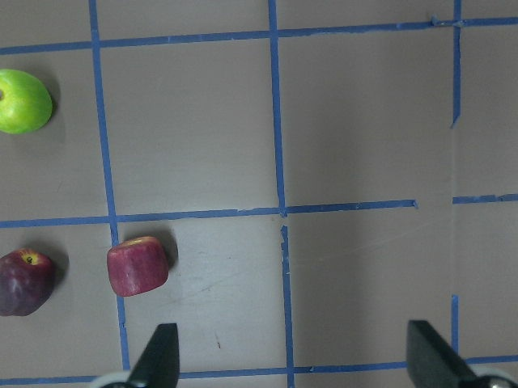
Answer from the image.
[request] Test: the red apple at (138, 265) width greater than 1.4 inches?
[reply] Yes.
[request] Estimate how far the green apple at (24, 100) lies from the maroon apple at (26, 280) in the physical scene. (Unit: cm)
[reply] 22.6
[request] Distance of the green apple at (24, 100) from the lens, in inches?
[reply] 18.0
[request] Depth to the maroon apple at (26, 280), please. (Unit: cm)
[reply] 47.8
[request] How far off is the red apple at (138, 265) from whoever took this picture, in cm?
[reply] 46.9
